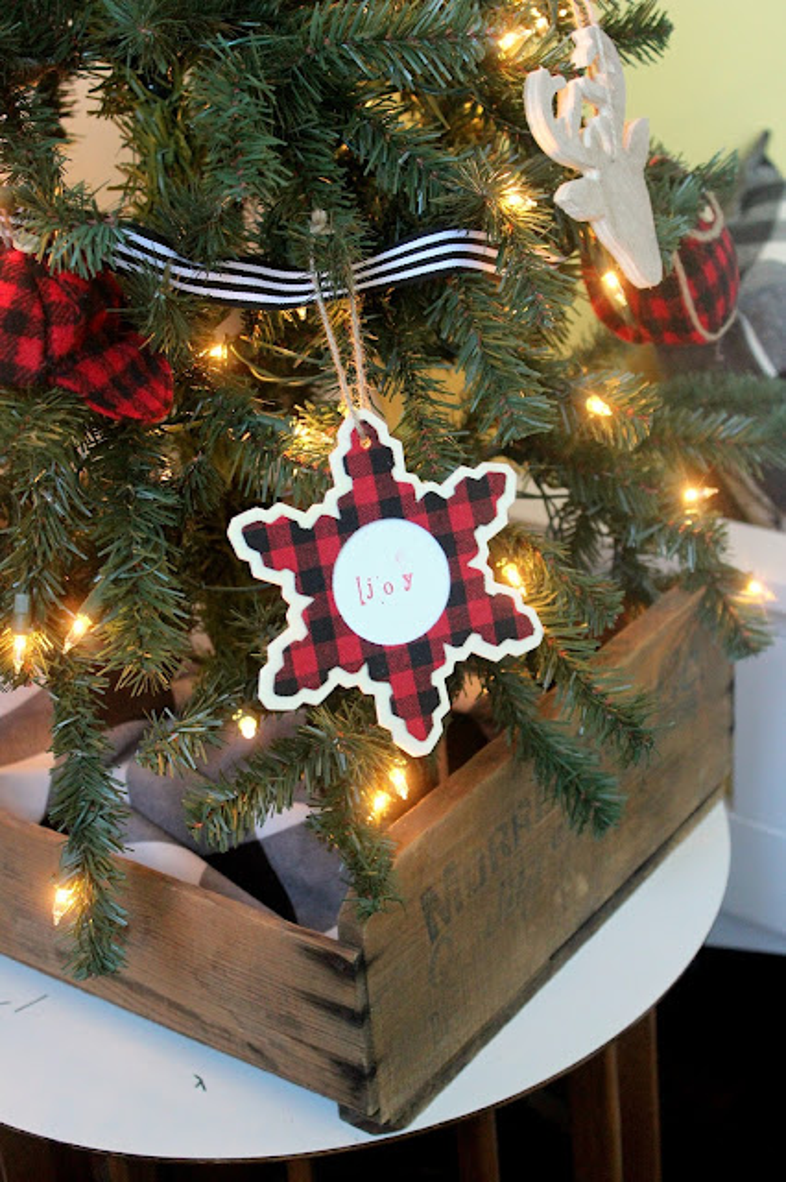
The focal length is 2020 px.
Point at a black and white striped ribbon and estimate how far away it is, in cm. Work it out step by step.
Position in the image: (299, 285)
Endpoints: (115, 266), (495, 259)
Span in pixels = √((495 - 115)² + (266 - 259)²) = 380 px
Actual span ≈ 14.5 cm
Distance = focal length · actual span / span in pixels = 2020 · 14.5 / 380 = 77.1 cm
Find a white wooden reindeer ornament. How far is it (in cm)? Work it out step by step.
Position in the image: (598, 152)
Endpoints: (572, 34), (643, 287)
Span in pixels = √((643 - 572)² + (287 - 34)²) = 263 px
Actual span ≈ 9.8 cm
Distance = focal length · actual span / span in pixels = 2020 · 9.8 / 263 = 75.3 cm
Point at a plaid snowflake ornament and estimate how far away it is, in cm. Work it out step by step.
Position in the image: (384, 582)
Endpoints: (381, 420), (395, 741)
Span in pixels = √((395 - 381)² + (741 - 420)²) = 321 px
Actual span ≈ 11.6 cm
Distance = focal length · actual span / span in pixels = 2020 · 11.6 / 321 = 73.0 cm
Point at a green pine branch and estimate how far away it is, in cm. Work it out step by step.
Position in the image: (85, 820)
Endpoints: (74, 651), (100, 972)
Span in pixels = √((100 - 74)² + (972 - 651)²) = 322 px
Actual span ≈ 12.6 cm
Distance = focal length · actual span / span in pixels = 2020 · 12.6 / 322 = 79.0 cm
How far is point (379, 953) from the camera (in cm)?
77.2
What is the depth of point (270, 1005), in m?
0.80
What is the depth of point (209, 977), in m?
0.81
